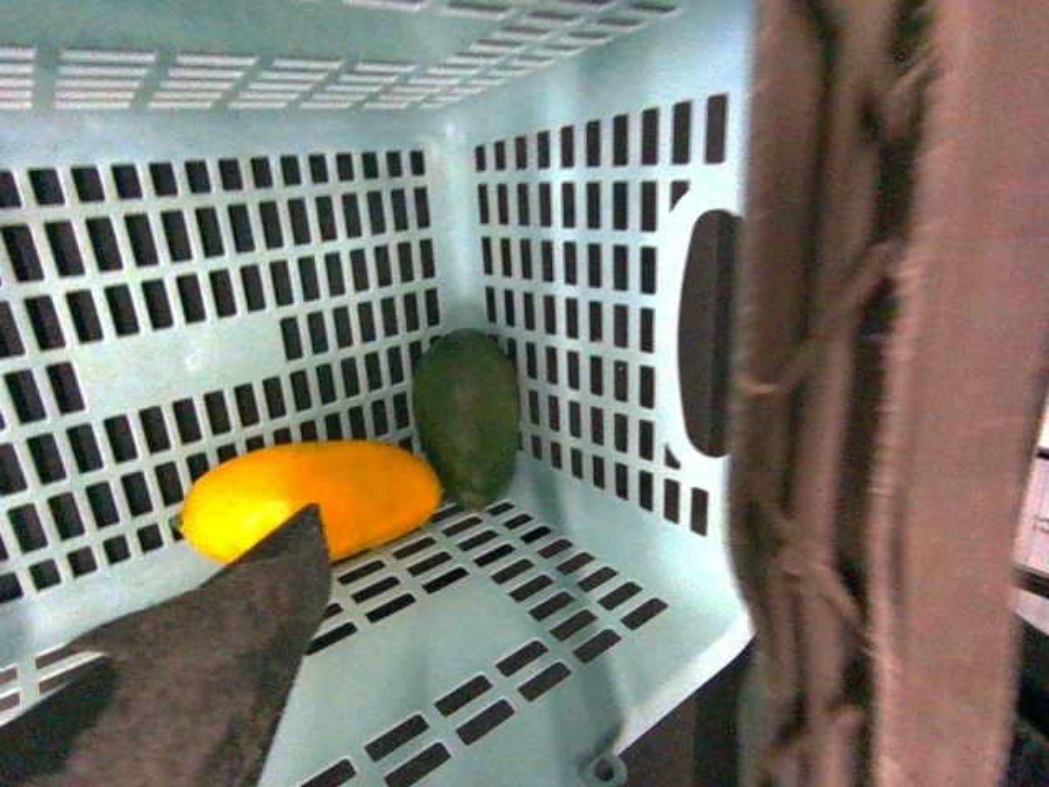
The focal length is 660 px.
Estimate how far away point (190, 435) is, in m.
0.30
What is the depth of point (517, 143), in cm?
30.8
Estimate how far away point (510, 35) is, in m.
0.23
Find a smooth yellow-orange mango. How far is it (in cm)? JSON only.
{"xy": [372, 491], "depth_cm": 31.2}
